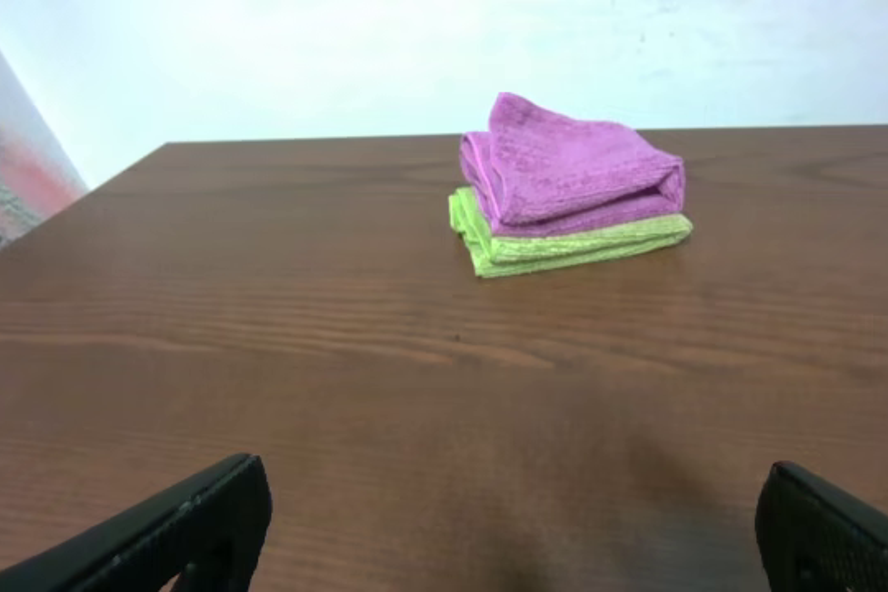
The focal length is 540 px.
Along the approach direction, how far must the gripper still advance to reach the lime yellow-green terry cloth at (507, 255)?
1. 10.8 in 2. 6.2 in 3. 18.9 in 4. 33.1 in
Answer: 1
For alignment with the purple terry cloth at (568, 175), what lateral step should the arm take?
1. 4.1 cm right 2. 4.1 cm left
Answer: 1
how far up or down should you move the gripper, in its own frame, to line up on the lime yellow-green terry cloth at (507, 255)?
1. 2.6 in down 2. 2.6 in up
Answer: 1
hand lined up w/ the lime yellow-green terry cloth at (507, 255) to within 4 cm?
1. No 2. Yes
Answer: 1
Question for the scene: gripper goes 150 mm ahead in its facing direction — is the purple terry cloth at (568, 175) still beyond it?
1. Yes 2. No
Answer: 1
